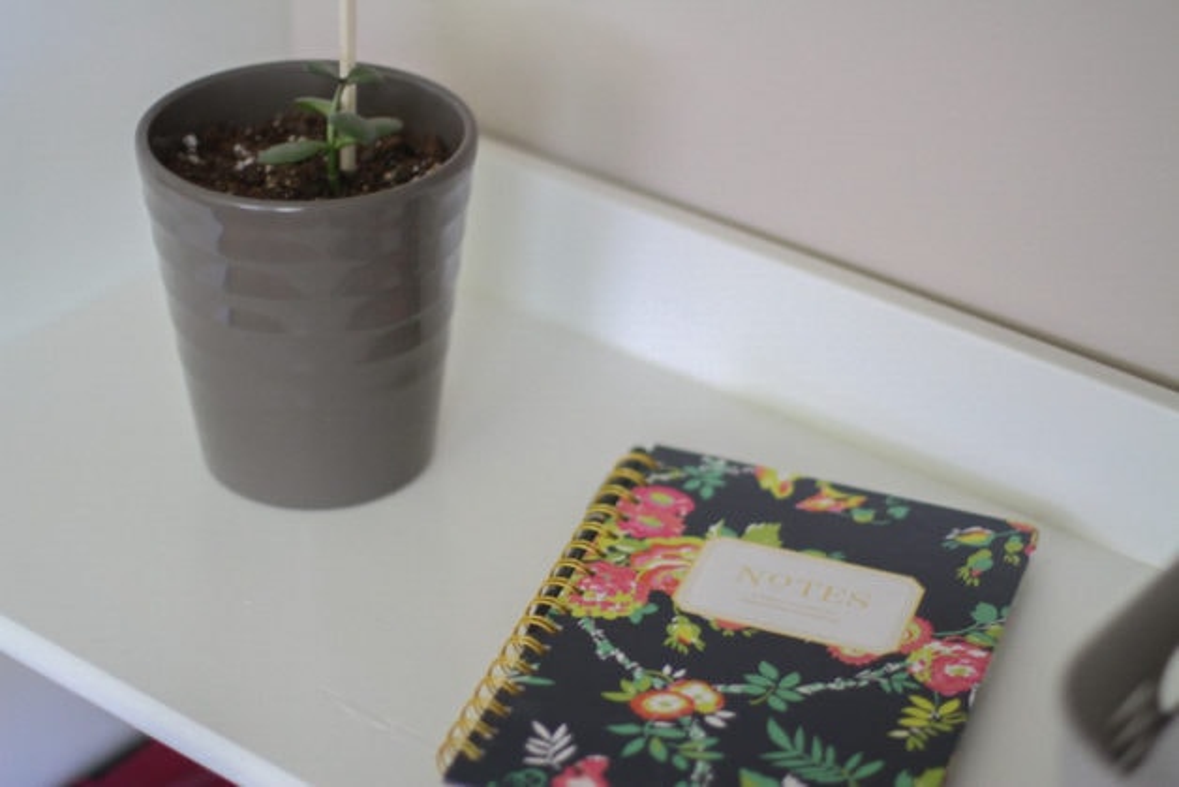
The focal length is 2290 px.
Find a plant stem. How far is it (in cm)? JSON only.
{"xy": [333, 143], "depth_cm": 87.2}
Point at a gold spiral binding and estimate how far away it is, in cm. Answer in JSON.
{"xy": [539, 618], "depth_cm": 85.5}
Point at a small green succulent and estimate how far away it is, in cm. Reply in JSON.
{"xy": [335, 124], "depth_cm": 84.9}
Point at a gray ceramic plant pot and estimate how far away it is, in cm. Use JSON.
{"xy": [312, 299], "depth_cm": 85.4}
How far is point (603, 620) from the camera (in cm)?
85.6
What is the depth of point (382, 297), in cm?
86.7
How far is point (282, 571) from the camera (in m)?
0.895
